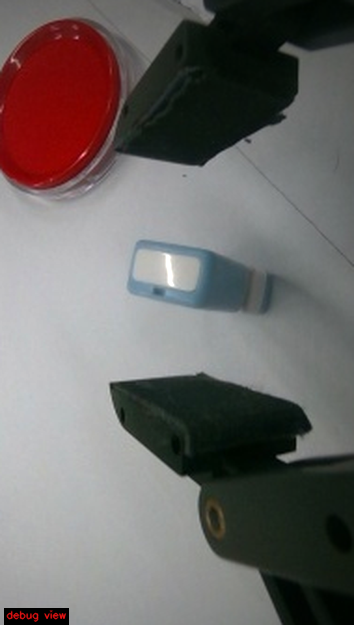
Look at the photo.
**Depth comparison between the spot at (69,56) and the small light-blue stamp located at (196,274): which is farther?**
I think the spot at (69,56).

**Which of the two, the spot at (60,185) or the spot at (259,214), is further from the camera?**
Farther: the spot at (60,185)

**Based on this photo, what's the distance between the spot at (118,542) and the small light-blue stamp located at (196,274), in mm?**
Around 132 mm, point to point.

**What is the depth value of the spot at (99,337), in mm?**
Roughly 178 mm from the viewpoint.

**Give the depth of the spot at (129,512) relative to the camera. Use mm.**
The camera is 169 mm from the spot at (129,512).

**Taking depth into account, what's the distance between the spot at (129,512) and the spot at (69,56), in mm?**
They're about 197 mm apart.

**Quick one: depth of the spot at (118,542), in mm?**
I'd estimate 171 mm.

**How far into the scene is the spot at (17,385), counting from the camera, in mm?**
Roughly 198 mm.

